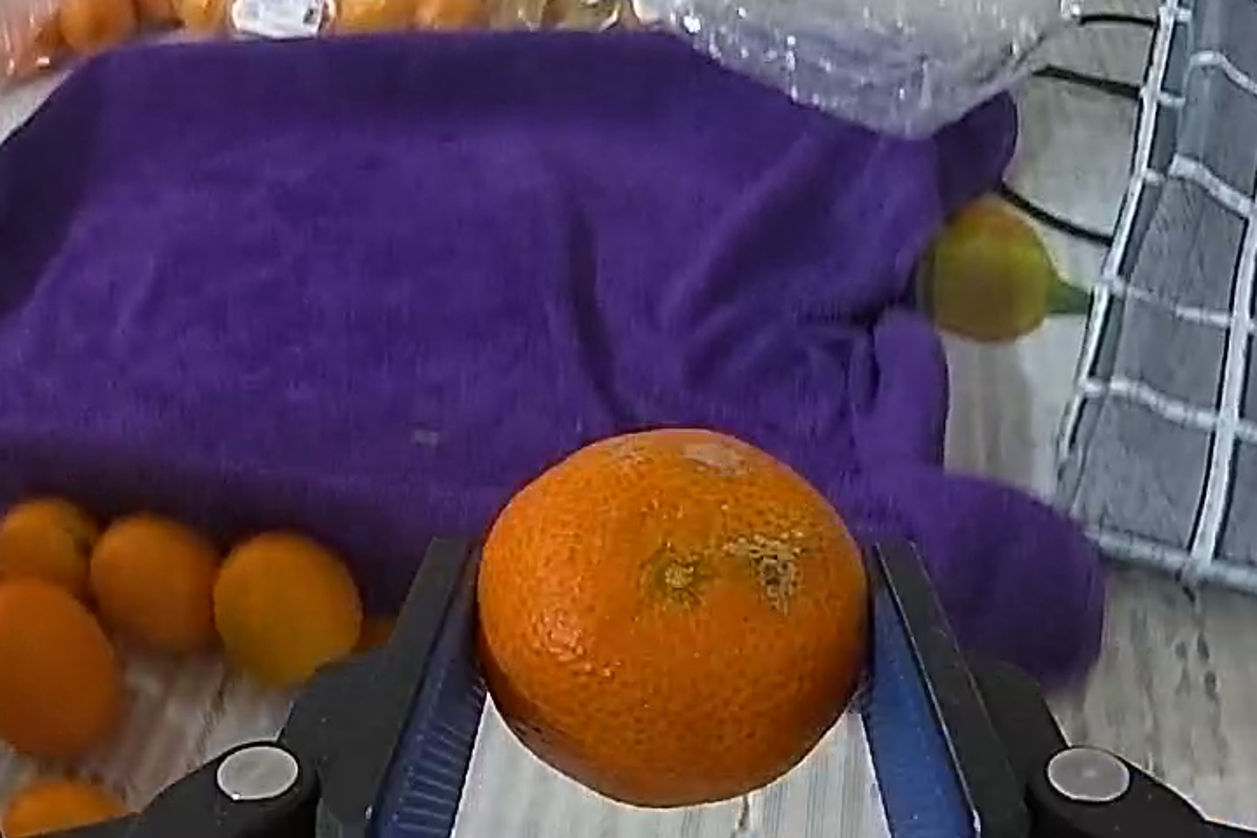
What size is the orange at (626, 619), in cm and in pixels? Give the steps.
Real size: about 4.0 cm
Edges: (475, 619), (867, 619)
Apparent size = 867 - 475 = 392 px
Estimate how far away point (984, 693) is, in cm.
8.8
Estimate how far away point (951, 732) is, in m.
0.08
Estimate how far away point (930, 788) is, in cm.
8.0
